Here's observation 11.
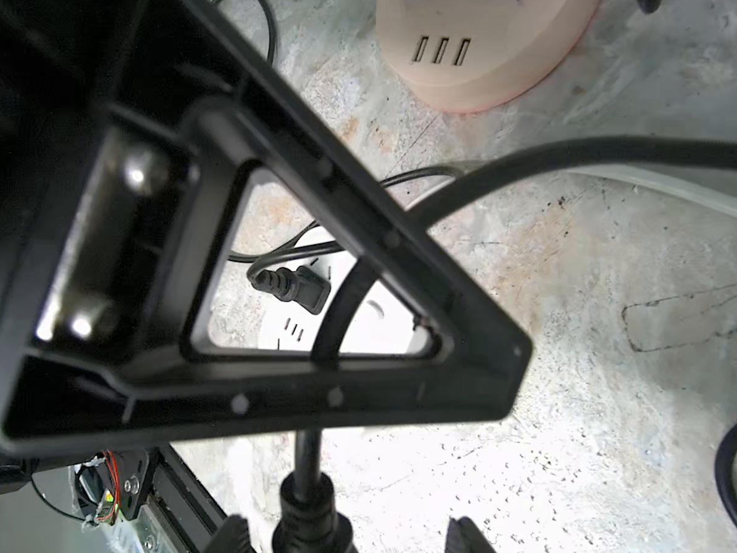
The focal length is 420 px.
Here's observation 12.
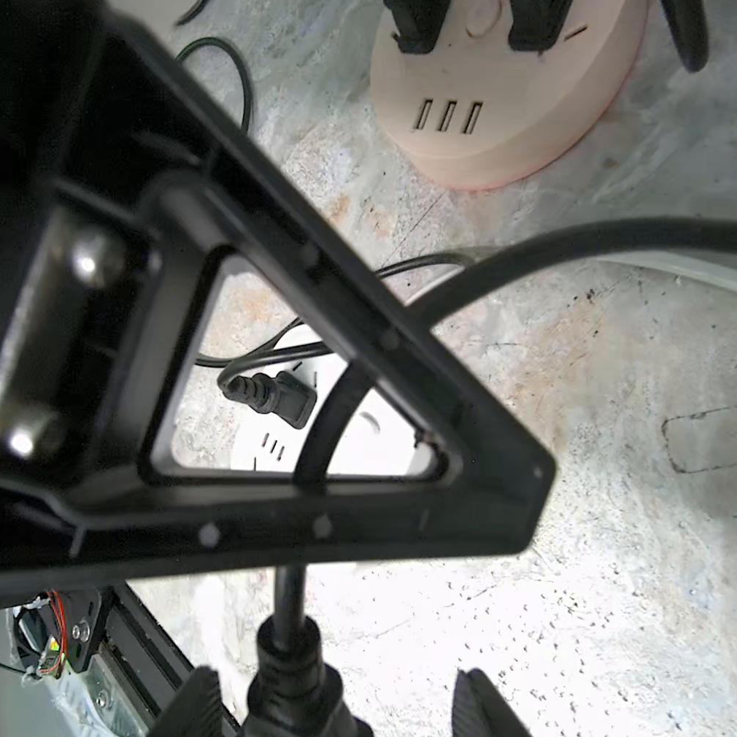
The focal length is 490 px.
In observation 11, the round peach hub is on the right.
